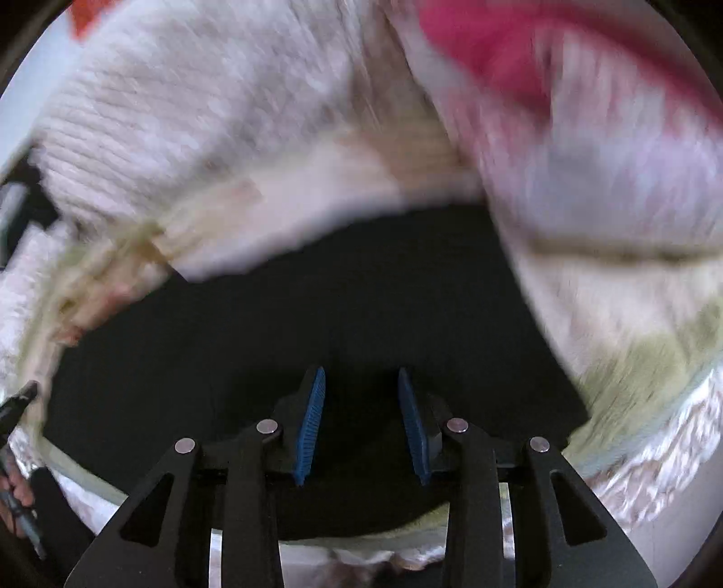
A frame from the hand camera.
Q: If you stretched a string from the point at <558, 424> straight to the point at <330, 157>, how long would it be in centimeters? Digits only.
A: 32.8
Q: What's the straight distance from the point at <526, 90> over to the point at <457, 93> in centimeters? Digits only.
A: 14.2
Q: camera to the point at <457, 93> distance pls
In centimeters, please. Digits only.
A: 25.9
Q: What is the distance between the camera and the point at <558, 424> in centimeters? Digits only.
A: 9.2
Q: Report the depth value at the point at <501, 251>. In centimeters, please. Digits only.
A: 15.1
